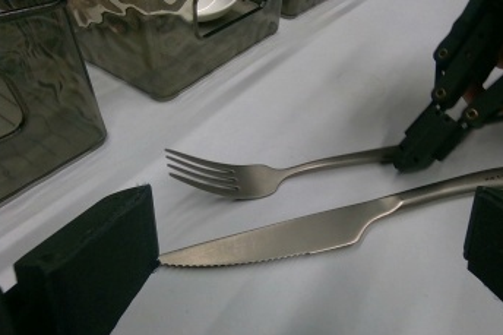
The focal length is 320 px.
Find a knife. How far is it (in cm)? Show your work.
Position in the image: (326, 230)
Opposite edges: (343, 207), (352, 243)
Span in pixels = √((352 - 343)² + (243 - 207)²) = 37 px
Actual span ≈ 2.0 cm
Depth = focal length × actual span / span in pixels = 320 × 2.0 / 37 = 17.3 cm
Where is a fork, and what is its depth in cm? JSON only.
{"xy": [241, 182], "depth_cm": 17.5}
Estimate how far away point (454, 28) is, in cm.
17.4
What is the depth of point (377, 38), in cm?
31.7
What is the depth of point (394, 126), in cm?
23.1
